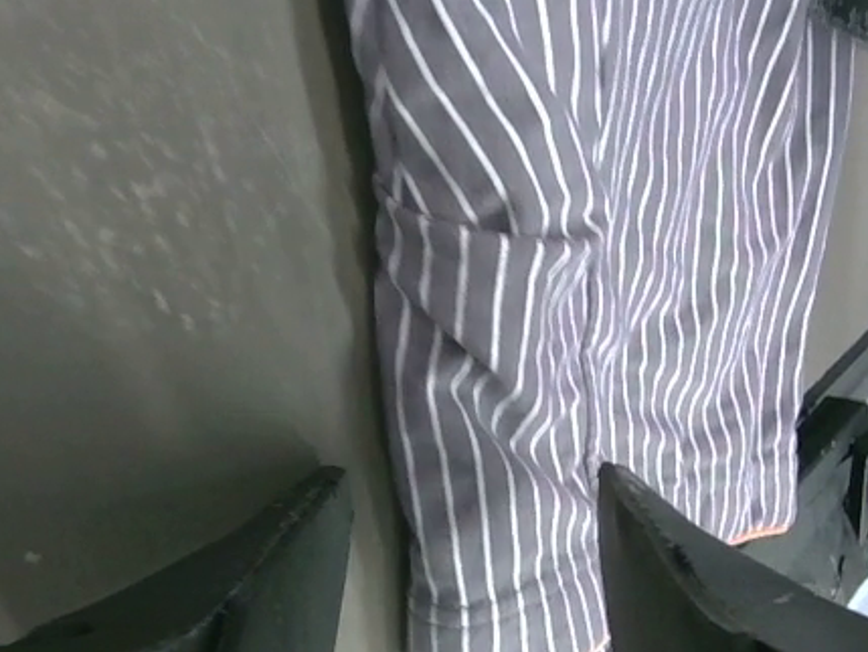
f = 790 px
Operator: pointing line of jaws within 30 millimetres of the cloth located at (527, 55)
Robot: No
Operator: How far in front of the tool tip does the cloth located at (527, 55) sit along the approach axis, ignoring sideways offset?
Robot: Estimated 0.040 metres.
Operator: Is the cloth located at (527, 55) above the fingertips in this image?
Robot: Yes.
